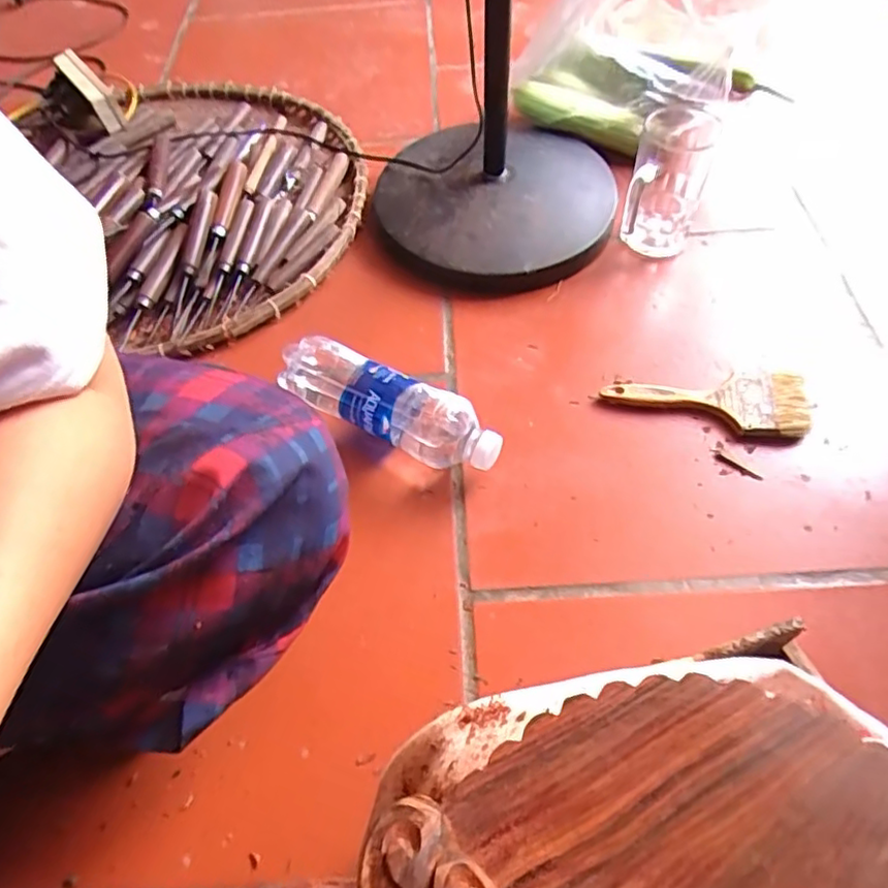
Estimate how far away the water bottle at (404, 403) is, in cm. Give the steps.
Edge pixels: (285, 350), (498, 458)
True size parallel to the image plane ≈ 21.1 cm
Apparent size = √((498 - 285)² + (458 - 350)²) = 239 px
Focal length ≈ 660 px
Depth = focal length · true size / apparent size = 660 · 21.1 / 239 = 58.3 cm
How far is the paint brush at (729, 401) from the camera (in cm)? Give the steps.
Edge pixels: (599, 400), (809, 400)
True size parallel to the image plane ≈ 19.1 cm
Apparent size = 809 - 599 = 210 px
Depth = focal length · true size / apparent size = 660 · 19.1 / 210 = 60.0 cm
